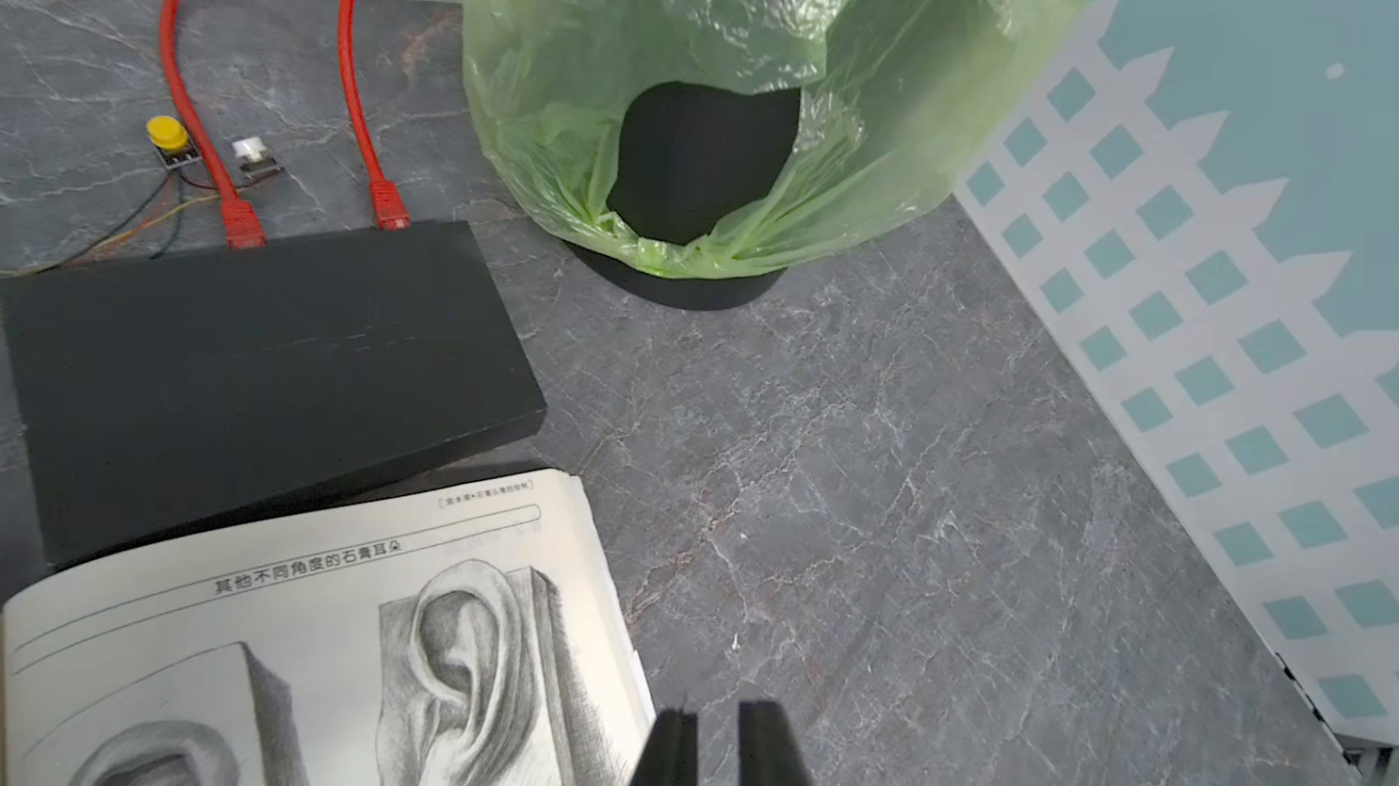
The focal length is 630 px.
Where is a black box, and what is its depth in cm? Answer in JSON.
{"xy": [264, 369], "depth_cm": 23.6}
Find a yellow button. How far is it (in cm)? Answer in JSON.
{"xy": [165, 134], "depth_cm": 26.9}
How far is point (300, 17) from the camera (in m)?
0.35
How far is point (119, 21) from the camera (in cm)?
30.4
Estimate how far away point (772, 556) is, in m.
0.32
